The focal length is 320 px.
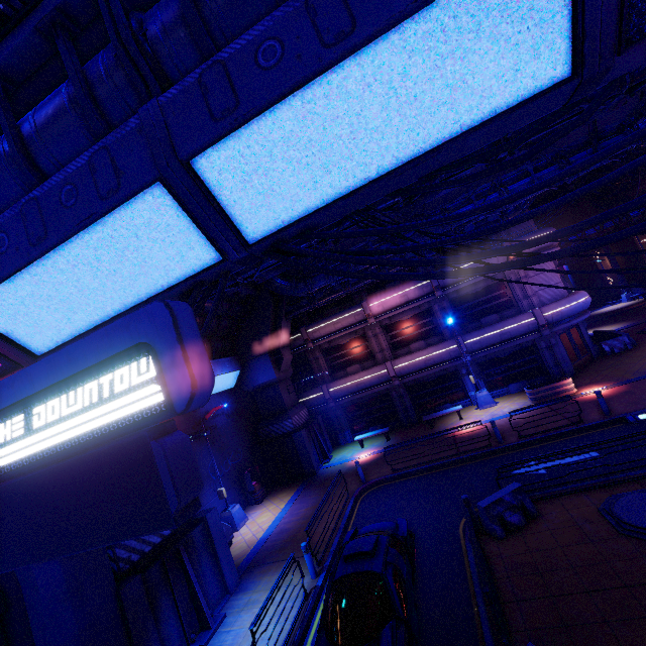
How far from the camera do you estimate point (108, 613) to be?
305 inches

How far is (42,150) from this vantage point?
513 centimetres

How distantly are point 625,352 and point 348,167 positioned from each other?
25.6 meters

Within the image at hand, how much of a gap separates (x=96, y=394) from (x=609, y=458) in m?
14.9

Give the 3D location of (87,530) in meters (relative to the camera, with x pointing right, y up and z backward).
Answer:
(-1.95, -1.71, -2.67)

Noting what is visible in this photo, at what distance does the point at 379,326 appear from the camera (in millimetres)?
23688

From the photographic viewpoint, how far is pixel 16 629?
7.70m

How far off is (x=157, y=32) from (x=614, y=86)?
20.8 ft

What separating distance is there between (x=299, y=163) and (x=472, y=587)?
1033cm

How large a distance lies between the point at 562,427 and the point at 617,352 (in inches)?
474

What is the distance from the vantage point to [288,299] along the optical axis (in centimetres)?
2284

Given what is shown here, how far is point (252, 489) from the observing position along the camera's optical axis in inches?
738

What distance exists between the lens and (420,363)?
22.1m

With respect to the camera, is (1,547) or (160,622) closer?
(1,547)

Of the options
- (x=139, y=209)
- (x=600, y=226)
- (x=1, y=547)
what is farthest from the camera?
(x=600, y=226)

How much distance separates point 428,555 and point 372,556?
309 cm

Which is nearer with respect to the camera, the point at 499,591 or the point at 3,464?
the point at 3,464

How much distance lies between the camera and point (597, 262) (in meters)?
43.8

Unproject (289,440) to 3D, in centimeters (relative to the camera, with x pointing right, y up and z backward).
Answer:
(-218, -757, -2080)

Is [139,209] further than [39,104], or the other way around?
[39,104]

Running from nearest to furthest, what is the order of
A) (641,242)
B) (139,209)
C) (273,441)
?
1. (139,209)
2. (273,441)
3. (641,242)

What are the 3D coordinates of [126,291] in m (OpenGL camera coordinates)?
(-3.31, 0.54, -5.45)

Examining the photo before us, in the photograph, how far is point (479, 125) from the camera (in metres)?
4.00
